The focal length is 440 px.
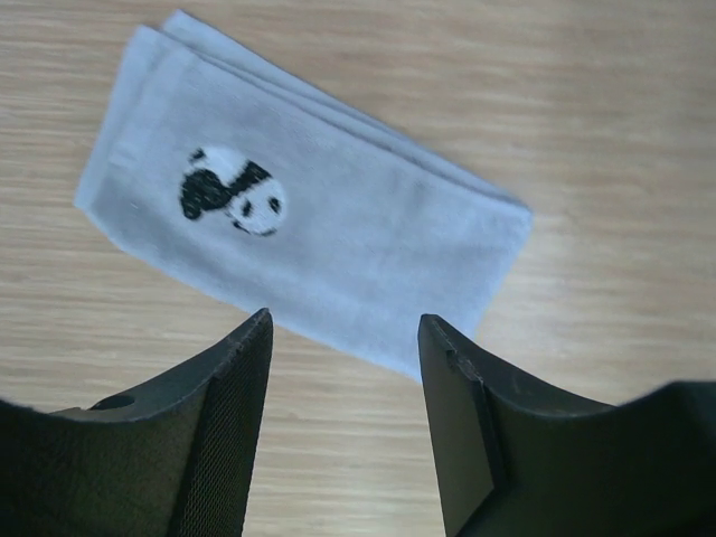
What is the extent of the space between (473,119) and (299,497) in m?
0.29

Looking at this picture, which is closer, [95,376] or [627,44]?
[627,44]

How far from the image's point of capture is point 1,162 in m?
0.27

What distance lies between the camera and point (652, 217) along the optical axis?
28.1 cm

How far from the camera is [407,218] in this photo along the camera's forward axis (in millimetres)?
269

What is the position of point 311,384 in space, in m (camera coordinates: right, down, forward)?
(-0.033, 0.079, 0.306)

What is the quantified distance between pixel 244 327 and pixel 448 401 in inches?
2.50

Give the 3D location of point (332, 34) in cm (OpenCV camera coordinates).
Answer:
(-1.5, -14.0, 25.7)

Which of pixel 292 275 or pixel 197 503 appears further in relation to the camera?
pixel 292 275

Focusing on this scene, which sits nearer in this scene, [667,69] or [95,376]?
[667,69]

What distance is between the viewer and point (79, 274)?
288 millimetres

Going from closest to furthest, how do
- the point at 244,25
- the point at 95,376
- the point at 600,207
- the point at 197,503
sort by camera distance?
the point at 197,503
the point at 244,25
the point at 600,207
the point at 95,376

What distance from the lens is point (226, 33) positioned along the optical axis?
25.7 centimetres

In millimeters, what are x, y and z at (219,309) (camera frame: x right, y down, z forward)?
(-93, 26, 294)

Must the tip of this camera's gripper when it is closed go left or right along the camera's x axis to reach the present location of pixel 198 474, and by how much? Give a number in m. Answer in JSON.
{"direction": "left", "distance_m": 0.026}

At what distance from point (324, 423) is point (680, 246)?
268 mm

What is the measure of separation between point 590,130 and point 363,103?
0.14 metres

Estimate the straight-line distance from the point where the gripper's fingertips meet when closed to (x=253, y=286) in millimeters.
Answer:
139

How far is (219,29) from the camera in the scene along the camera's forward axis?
0.842 feet

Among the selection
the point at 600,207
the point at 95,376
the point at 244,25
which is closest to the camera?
the point at 244,25

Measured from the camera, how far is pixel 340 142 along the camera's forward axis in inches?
10.37

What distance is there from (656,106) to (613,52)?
4.3cm

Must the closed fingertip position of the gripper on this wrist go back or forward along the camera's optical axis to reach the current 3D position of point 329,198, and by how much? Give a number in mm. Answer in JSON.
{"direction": "forward", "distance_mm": 116}

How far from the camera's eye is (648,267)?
28.8 cm

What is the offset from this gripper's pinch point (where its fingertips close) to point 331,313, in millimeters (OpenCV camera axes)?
(-15, 10, 139)

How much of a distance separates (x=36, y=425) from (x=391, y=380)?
0.28 metres

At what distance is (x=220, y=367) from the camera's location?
9.8 cm
